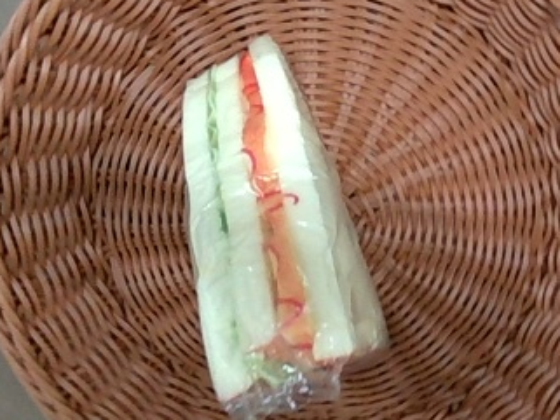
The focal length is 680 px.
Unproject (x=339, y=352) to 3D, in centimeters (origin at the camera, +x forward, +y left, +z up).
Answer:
(21.2, -1.9, -4.5)

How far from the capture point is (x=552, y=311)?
0.984 ft

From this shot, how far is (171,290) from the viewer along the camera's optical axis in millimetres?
336

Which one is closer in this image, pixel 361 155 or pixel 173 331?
pixel 361 155

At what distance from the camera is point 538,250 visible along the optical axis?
30.9 cm

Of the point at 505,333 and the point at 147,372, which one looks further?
the point at 147,372

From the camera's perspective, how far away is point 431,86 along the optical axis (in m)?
0.302

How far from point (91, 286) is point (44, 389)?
0.053m

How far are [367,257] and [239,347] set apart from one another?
11.4 cm

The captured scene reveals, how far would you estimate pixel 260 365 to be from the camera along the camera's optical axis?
21.5 cm

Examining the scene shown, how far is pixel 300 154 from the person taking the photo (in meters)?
0.253

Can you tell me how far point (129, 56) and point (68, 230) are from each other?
86 mm

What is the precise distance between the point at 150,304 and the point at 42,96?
108mm

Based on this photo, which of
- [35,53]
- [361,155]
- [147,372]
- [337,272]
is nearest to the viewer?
[337,272]

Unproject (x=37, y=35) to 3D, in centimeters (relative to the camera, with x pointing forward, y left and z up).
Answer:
(28.0, 9.5, 6.9)

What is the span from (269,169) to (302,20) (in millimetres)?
93

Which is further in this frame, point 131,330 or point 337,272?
point 131,330

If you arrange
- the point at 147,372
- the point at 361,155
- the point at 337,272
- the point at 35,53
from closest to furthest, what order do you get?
the point at 337,272 < the point at 35,53 < the point at 361,155 < the point at 147,372

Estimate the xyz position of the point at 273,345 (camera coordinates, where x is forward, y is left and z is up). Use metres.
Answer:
(0.214, 0.002, -0.043)

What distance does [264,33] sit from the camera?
31.1 cm

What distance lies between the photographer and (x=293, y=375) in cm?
21.5

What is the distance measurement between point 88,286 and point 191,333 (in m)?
0.054

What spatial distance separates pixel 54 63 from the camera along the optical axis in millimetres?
296
